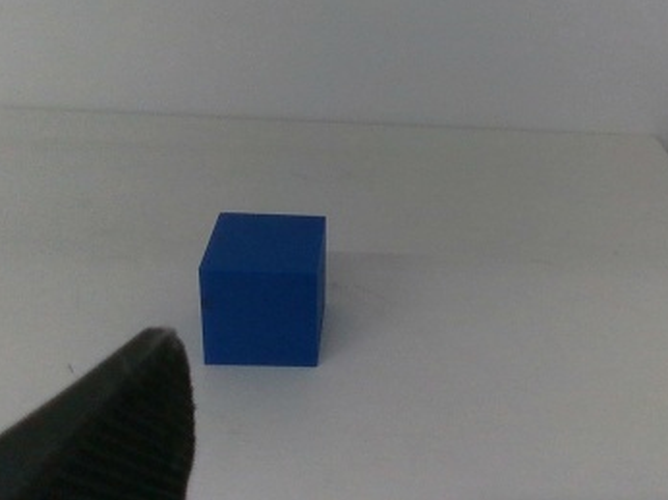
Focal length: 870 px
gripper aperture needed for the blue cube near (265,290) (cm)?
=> 5.4 centimetres
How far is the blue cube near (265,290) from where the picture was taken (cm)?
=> 37.4 centimetres
